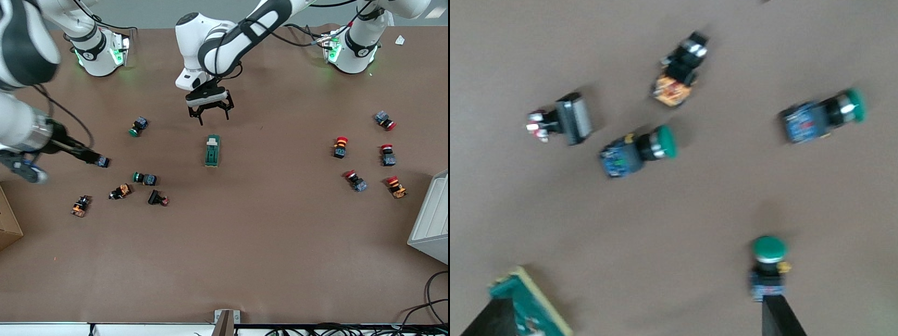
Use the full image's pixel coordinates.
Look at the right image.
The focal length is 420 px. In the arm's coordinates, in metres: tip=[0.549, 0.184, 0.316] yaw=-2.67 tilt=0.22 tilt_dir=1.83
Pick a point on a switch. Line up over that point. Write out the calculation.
Switch: pixel (530, 324)
Going straight down, the gripper lands at: (667, 110)
Error right in the image ≈ -0.170 m
Error up in the image ≈ -0.258 m
Image right, in the arm's axes = (cos(yaw), sin(yaw)) = (cos(-2.67), sin(-2.67)) = (-0.891, -0.454)
Image up, in the arm's axes = (-sin(yaw), cos(yaw)) = (0.454, -0.891)
Move = error right * image right + error up * image up = -0.170 * (-0.891, -0.454) + (-0.258) * (0.454, -0.891) = (0.034, 0.307) m
Goal = tip + move = (0.549, 0.184) + (0.034, 0.307) = (0.583, 0.491) m
Length of the move = sqrt(0.034^2 + 0.307^2) = 0.309 m
Lined up before moving (within 0.02 m)? 0.309 >= 0.02, so no
